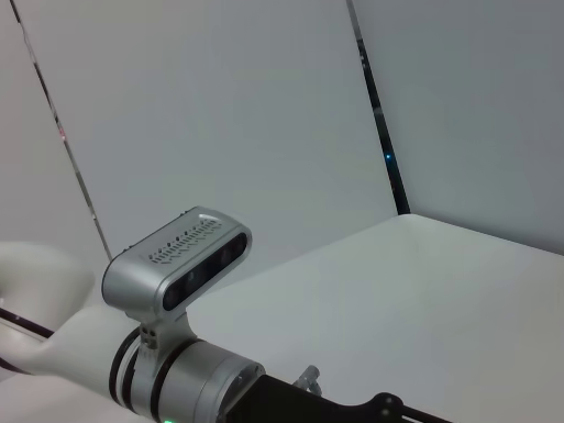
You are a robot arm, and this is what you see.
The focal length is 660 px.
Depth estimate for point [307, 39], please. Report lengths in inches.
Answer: roughly 34.8 in
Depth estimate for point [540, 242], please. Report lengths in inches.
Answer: roughly 29.0 in
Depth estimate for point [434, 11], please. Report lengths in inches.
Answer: roughly 29.5 in
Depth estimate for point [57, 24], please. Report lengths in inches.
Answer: roughly 30.5 in
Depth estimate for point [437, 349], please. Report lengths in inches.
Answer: roughly 23.2 in
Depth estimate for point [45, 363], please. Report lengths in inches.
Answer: roughly 17.4 in
